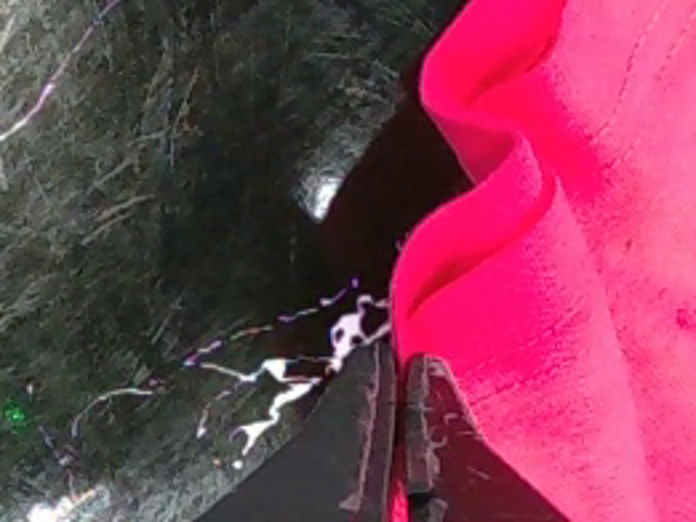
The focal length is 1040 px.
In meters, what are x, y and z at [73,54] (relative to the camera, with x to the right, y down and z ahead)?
(-0.040, -0.030, 0.154)

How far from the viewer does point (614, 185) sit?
17.0cm

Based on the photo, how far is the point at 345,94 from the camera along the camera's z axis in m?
0.163

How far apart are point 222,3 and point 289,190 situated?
3.0 cm

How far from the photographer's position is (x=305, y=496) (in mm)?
93

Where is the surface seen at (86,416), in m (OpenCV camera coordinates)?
(-0.041, 0.025, 0.167)

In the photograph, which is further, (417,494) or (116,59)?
(116,59)

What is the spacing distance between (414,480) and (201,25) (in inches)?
3.35

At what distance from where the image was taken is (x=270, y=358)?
171 millimetres

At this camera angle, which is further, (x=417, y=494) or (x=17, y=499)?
(x=17, y=499)

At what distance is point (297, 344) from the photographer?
0.171m

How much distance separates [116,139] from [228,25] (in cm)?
2.4

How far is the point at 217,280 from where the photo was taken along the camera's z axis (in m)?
0.166

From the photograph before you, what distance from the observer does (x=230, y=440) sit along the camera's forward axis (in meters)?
0.173

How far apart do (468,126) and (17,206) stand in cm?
6.9

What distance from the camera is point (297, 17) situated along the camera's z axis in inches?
6.24

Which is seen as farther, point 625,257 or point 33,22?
point 625,257

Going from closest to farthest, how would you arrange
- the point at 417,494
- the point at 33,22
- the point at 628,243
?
the point at 417,494
the point at 33,22
the point at 628,243

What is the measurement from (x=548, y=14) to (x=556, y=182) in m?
0.027

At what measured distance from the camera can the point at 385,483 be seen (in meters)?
0.103

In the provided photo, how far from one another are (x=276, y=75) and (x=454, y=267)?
0.132 ft

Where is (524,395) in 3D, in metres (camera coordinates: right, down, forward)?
(0.028, 0.022, 0.166)

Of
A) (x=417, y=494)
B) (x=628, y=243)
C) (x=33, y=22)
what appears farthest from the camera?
(x=628, y=243)
